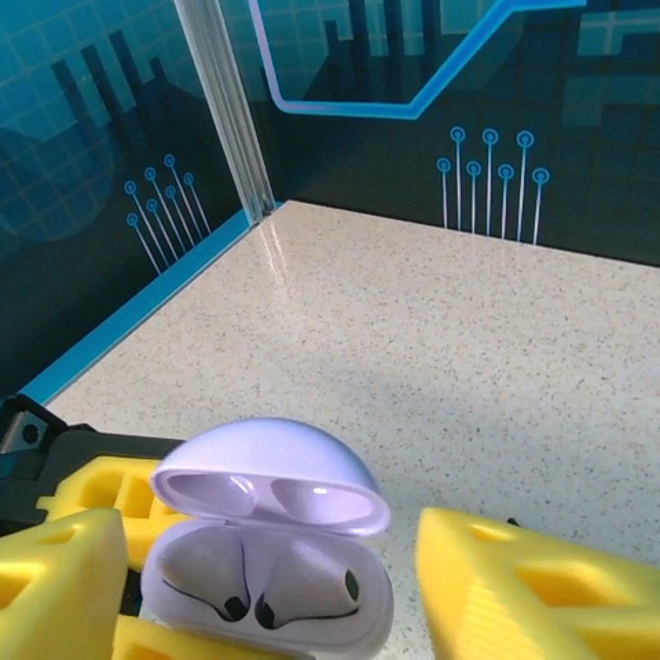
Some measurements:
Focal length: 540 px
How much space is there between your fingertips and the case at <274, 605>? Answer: Around 16 millimetres, I'd say.
